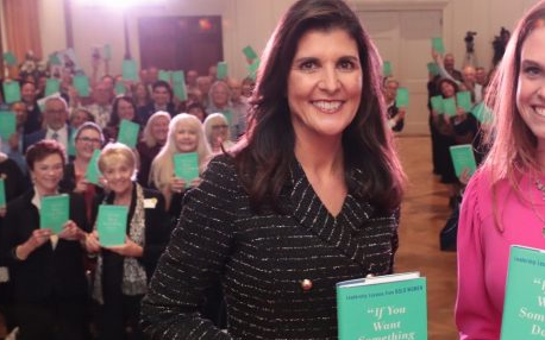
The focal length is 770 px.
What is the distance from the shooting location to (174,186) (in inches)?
193

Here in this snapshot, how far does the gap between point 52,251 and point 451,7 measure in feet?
35.9

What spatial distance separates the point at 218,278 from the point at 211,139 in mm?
4355

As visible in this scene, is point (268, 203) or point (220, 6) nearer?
point (268, 203)

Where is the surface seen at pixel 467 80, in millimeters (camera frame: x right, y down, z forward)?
(2973, -1374, 11395)

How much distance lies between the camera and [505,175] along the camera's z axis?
157 centimetres

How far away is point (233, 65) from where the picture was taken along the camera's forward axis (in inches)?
563

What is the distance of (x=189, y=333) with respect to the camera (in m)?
1.57

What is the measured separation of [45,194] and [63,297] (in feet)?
1.87

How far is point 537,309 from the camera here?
1.35 metres

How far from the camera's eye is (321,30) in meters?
1.54

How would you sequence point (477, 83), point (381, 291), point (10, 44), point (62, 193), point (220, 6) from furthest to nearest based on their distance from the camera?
point (10, 44)
point (220, 6)
point (477, 83)
point (62, 193)
point (381, 291)

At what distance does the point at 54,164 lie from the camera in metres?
4.39

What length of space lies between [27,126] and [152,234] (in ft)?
16.2

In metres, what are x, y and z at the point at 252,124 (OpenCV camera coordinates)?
(-0.04, -0.10, 1.64)

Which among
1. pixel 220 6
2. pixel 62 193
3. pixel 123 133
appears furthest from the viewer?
pixel 220 6

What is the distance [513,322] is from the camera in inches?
54.6

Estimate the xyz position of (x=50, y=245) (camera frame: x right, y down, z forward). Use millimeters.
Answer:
(-1151, 393, 4288)

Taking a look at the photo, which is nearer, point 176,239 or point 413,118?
point 176,239

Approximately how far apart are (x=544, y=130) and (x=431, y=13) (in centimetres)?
1290

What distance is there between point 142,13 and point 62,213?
35.4 ft

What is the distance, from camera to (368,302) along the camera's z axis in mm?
1416

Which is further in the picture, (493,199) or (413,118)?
(413,118)
